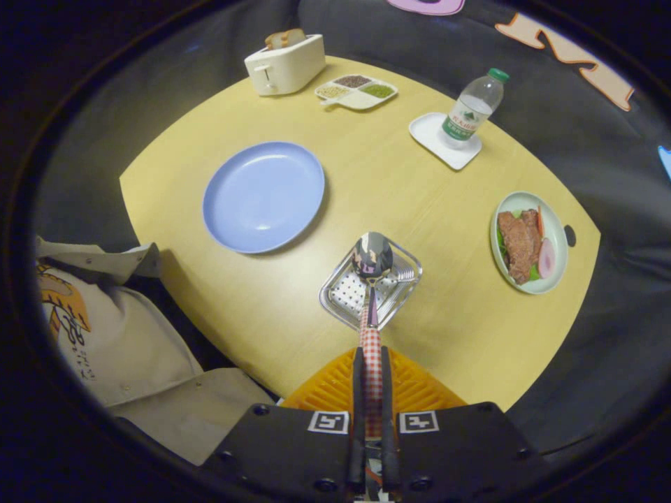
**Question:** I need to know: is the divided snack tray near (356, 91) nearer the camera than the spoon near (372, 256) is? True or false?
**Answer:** False

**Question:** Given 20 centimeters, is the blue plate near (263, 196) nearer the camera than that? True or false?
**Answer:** False

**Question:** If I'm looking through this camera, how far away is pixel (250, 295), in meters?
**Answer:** ~0.338 meters

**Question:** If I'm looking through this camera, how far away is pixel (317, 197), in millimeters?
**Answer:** ~335 millimeters

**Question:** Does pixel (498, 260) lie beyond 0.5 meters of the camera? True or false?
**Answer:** False

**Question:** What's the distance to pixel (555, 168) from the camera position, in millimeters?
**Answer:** ~354 millimeters

